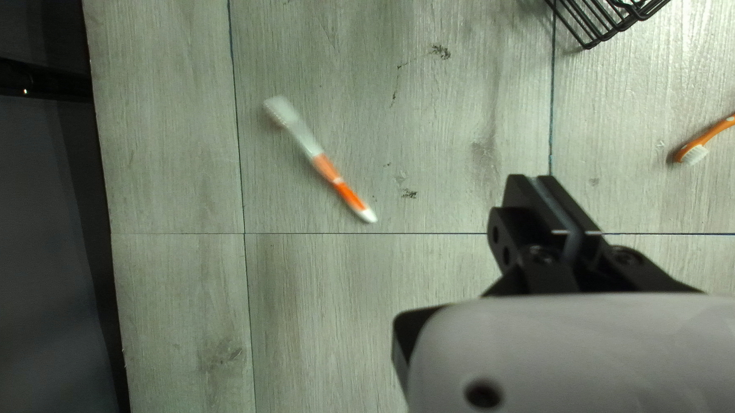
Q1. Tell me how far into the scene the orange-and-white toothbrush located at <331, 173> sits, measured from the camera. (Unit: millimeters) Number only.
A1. 417

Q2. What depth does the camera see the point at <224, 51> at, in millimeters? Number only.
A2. 415

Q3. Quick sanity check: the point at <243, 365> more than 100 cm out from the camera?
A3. no

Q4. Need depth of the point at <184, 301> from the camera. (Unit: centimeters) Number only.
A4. 46.1

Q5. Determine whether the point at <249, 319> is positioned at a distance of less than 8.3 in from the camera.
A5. no

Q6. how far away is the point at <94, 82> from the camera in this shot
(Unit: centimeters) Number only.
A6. 44.0

